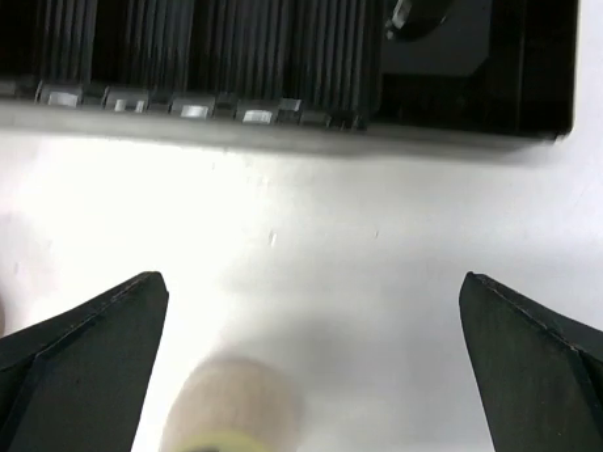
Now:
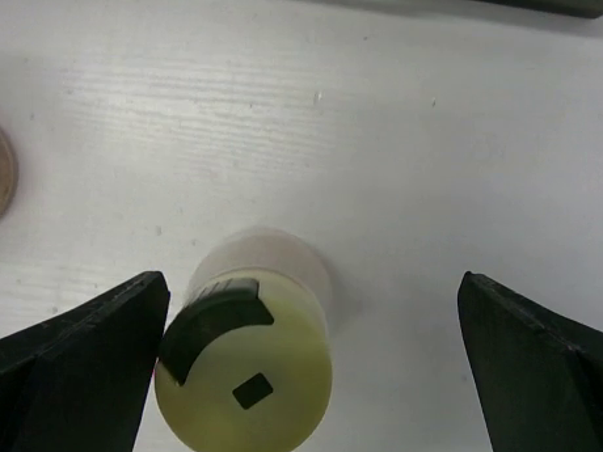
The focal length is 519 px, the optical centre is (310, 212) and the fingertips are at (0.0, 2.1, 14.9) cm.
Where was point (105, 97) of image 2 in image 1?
[82, 246]
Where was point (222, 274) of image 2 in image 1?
[187, 440]
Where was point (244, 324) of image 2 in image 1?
out of view
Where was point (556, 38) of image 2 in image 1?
[478, 169]
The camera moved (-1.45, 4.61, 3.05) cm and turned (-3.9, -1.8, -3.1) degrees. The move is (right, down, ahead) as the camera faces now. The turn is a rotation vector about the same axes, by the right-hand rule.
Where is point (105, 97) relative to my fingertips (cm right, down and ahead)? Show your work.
Match in image 1: (82, 246)
Lens distortion: small
Without the rotation = (82, 246) rotated by (3.9, 1.8, 3.1) degrees = (101, 199)
Shift in y = 199 - 97 = 102 px
Pixels from centre = 199 - 212 = -13 px
Depth = (focal length · move down - pixels from centre · move ahead) / shift = (519 · 4.61 - (-13) · 3.05) / 102 = (2392.59 - (-39.65)) / 102 = 2432.24 / 102 = 23.8 cm
Right of the camera = (x - centre x) · depth / focal length = (105 - 310) · 23.8 / 519 = -9.4 cm
Down from the camera = (y - centre y) · depth / focal length = (97 - 212) · 23.8 / 519 = -5.3 cm
From the fingertips = (right, down, depth) - fingertips = (-9.4, -5.3, 23.8) - (0.0, 2.1, 14.9) = (-9.4, -7.4, 8.9) cm
Between the fingers? no
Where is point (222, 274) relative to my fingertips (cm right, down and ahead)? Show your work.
Match in image 1: (187, 440)
Lens distortion: small
Without the rotation = (187, 440) rotated by (3.9, 1.8, 3.1) degrees = (196, 391)
Shift in y = 391 - 274 = 117 px
Pixels from centre = 391 - 212 = 179 px
Depth = (focal length · move down - pixels from centre · move ahead) / shift = (519 · 4.61 - 179 · 3.05) / 117 = (2392.59 - 545.95) / 117 = 1846.64 / 117 = 15.8 cm
Right of the camera = (x - centre x) · depth / focal length = (222 - 310) · 15.8 / 519 = -2.7 cm
Down from the camera = (y - centre y) · depth / focal length = (274 - 212) · 15.8 / 519 = 1.9 cm
From the fingertips = (right, down, depth) - fingertips = (-2.7, 1.9, 15.8) - (0.0, 2.1, 14.9) = (-2.7, -0.2, 0.9) cm
Between the fingers? maybe
